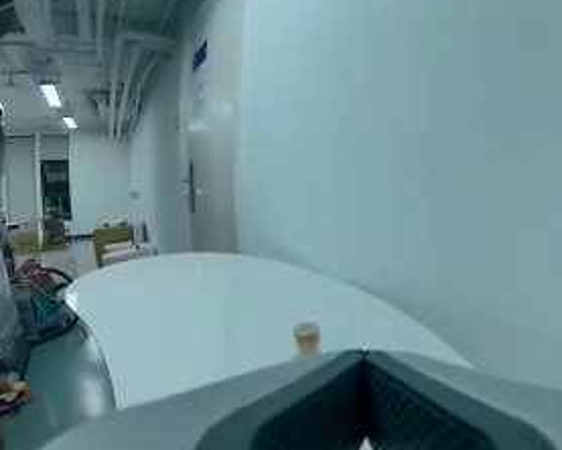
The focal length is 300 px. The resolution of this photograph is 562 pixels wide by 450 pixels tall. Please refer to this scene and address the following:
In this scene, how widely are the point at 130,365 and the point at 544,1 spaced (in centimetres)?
83.1

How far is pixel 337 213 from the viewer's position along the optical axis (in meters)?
0.74

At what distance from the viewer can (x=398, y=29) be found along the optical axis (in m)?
0.51

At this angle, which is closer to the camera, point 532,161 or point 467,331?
point 532,161

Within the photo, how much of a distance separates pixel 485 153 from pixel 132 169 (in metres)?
4.47

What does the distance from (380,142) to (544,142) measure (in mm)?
325

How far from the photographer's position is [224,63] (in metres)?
1.32

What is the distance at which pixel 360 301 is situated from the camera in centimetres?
62.2

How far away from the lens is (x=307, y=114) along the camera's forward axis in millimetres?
803

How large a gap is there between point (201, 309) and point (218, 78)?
3.780ft

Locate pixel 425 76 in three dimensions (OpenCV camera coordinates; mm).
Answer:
(252, -274, 476)

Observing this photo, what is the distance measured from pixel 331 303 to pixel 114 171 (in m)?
4.42

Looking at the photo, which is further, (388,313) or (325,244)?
(325,244)

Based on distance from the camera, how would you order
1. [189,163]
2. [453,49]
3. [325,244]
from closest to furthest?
[453,49]
[325,244]
[189,163]

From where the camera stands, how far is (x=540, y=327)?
346 mm

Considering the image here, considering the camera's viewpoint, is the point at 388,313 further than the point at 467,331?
Yes

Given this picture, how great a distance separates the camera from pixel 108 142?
13.358 feet

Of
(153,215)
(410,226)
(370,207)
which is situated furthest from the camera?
(153,215)

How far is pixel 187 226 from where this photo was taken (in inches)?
82.99

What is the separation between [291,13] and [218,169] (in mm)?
798

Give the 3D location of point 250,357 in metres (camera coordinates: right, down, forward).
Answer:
(-0.053, 0.206, 0.473)

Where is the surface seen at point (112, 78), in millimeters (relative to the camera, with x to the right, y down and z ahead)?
(-1762, -1422, 2875)

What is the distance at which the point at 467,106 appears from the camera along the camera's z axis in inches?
16.26
